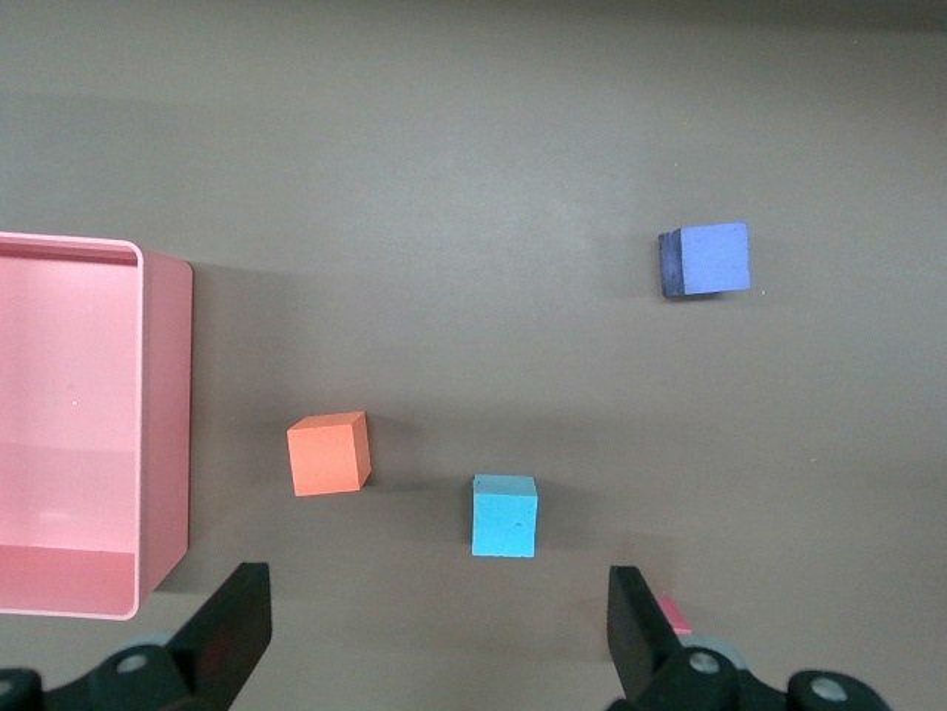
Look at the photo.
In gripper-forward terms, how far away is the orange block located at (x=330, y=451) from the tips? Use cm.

34.9 cm.

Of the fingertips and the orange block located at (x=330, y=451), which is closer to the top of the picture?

The orange block located at (x=330, y=451).

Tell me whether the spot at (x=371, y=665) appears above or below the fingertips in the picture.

Below.

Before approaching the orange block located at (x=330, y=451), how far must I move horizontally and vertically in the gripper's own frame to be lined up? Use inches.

4.9 in left; 1.9 in down.

